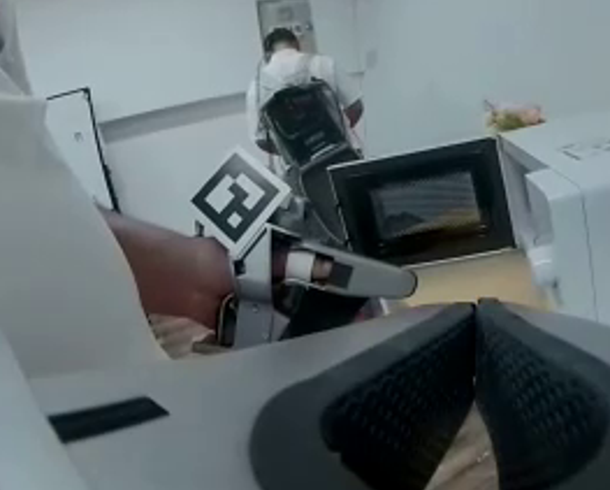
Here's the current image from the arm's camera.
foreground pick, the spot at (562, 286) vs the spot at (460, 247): spot at (562, 286)
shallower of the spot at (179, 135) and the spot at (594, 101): spot at (594, 101)
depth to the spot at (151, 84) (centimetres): 290.4
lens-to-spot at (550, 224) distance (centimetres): 22.6
